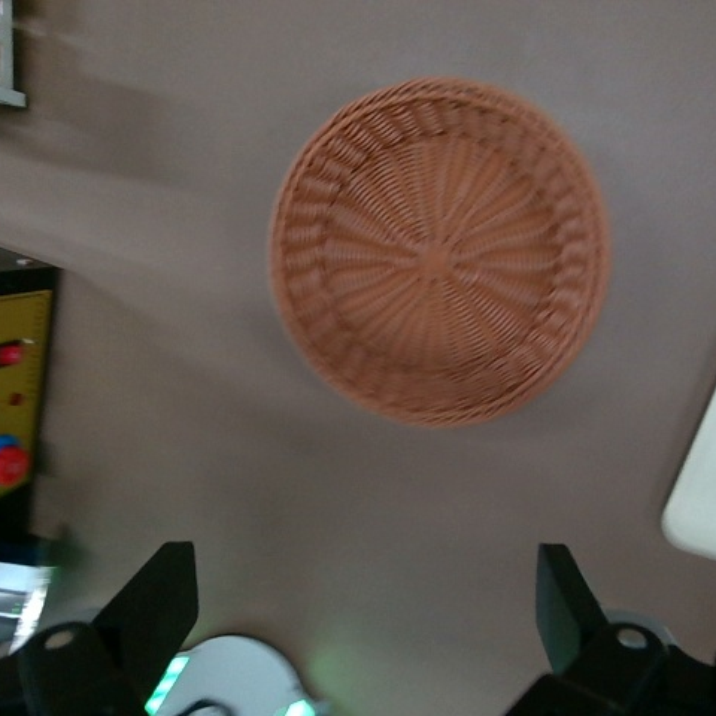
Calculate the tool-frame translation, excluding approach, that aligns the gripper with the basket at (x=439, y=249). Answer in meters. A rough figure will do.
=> In the gripper's own frame, pointing the fingers straight at the basket at (x=439, y=249) calls for a shift of 0.04 m to the right and 0.10 m up.
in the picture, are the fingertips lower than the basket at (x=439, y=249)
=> Yes.
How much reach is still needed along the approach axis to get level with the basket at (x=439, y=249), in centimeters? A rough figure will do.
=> Around 39 cm to go.
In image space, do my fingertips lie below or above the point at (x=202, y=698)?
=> In the photo, the fingertips are above the point at (x=202, y=698).
